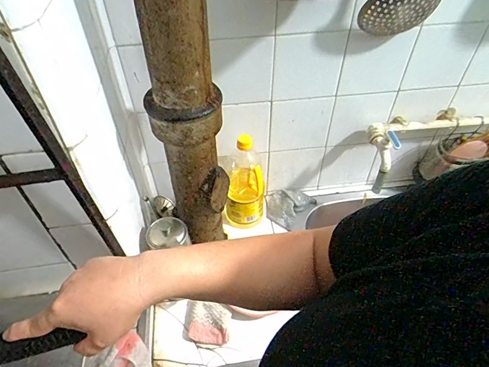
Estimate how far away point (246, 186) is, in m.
0.86
